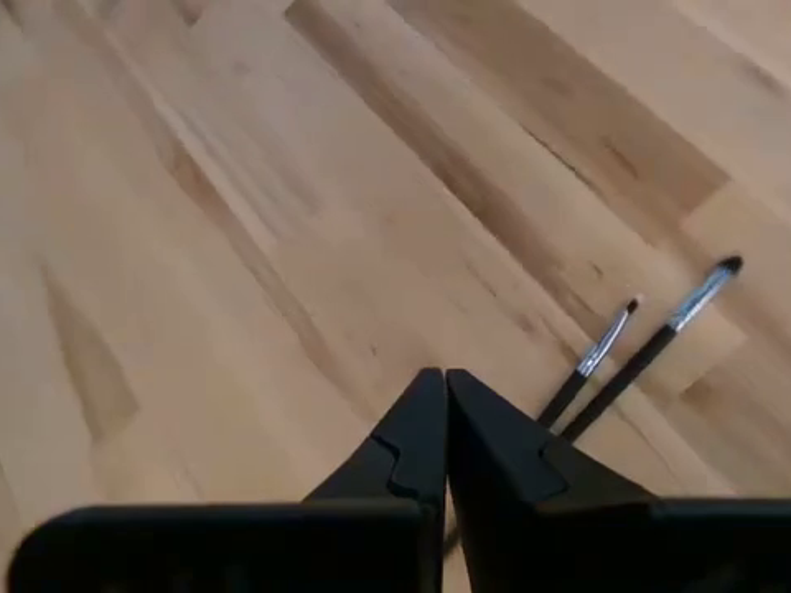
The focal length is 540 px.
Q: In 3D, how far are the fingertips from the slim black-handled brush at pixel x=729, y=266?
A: approximately 15.6 cm
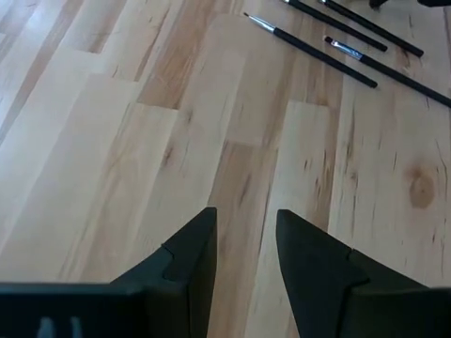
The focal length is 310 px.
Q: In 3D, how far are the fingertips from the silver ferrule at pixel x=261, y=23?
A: approximately 24.6 cm
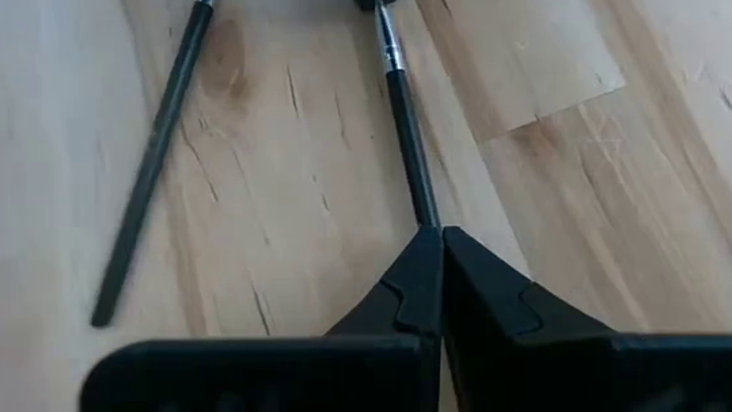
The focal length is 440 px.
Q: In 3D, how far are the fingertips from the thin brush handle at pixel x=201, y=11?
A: approximately 11.3 cm
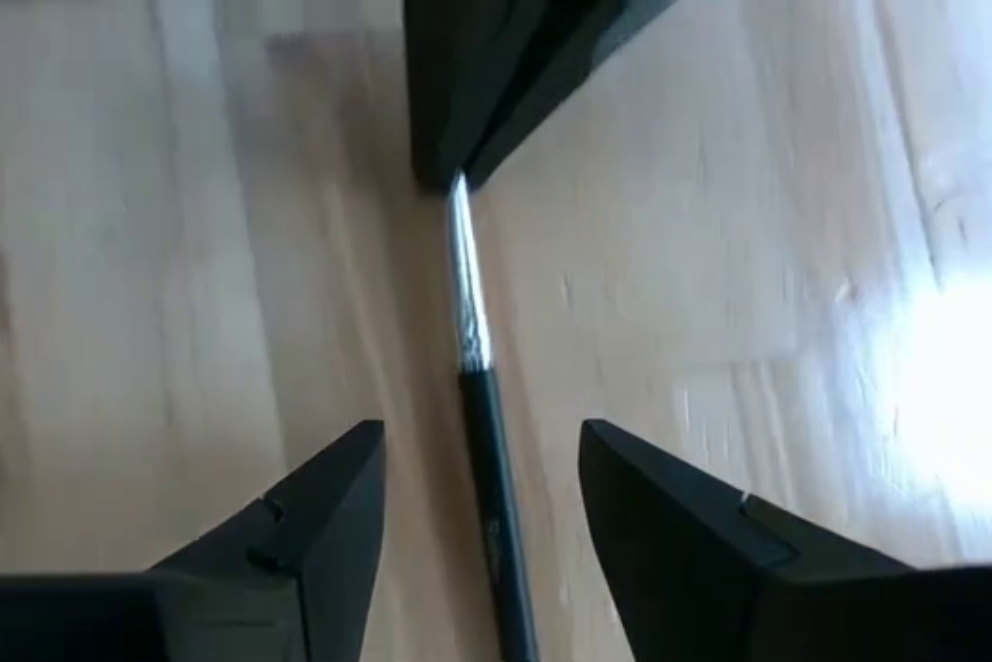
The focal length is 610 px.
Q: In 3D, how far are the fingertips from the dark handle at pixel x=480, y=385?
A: approximately 2.0 cm
